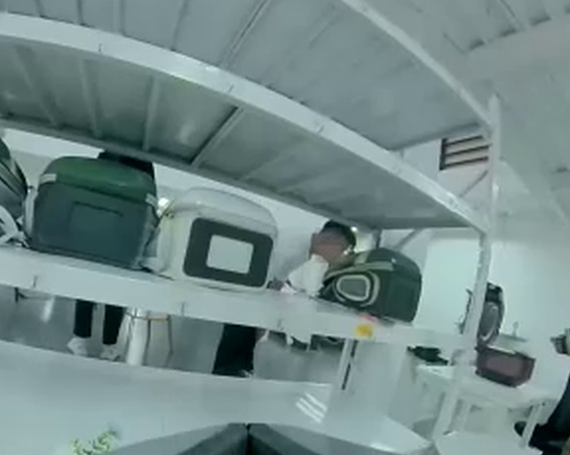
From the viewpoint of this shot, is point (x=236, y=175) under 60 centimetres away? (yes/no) No
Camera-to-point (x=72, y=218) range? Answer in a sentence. Seen from the camera, point (x=72, y=218) lies at a depth of 57.9 centimetres.
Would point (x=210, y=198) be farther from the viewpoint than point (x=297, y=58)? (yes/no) No
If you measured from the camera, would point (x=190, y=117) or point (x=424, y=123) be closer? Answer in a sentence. When point (x=190, y=117) and point (x=424, y=123) are compared by distance to the camera, the closer is point (x=190, y=117).
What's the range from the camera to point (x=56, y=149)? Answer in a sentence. Point (x=56, y=149) lies at roughly 280.4 centimetres from the camera.
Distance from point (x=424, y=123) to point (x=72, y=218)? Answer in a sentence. distance from point (x=72, y=218) to point (x=424, y=123) is roughly 134.3 centimetres
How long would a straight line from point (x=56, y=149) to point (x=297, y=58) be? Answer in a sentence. As the crow flies, point (x=56, y=149) to point (x=297, y=58) is 313.4 centimetres.
